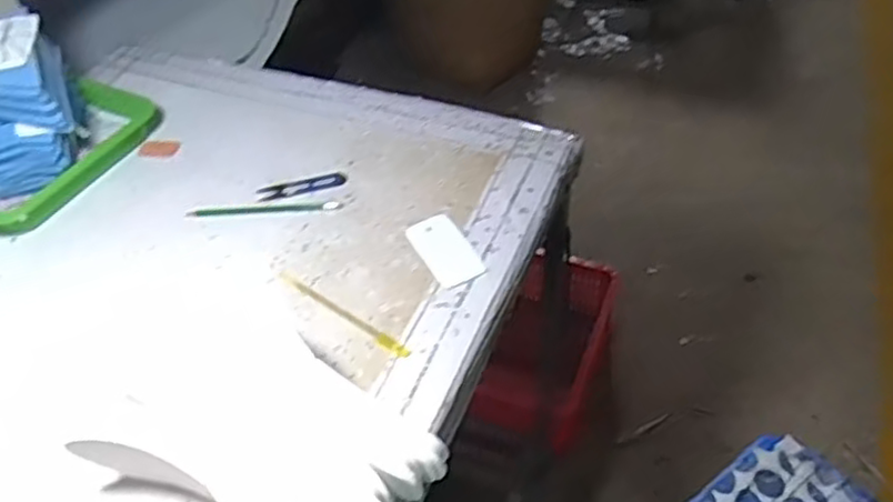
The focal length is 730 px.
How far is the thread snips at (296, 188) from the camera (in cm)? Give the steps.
Endpoints: (258, 195), (347, 177)
Real size ≈ 10.9 cm
Size in pixels = √((347 − 258)² + (195 − 177)²) = 91 px
Distance from the camera = focal length × real size ÷ size in pixels = 730 × 10.9 ÷ 91 = 87.4 cm
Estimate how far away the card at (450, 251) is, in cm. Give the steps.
Endpoints: (423, 220), (467, 281)
Real size ≈ 8.2 cm
Size in pixels = √((467 − 423)² + (281 − 220)²) = 75 px
Distance from the camera = focal length × real size ÷ size in pixels = 730 × 8.2 ÷ 75 = 79.8 cm
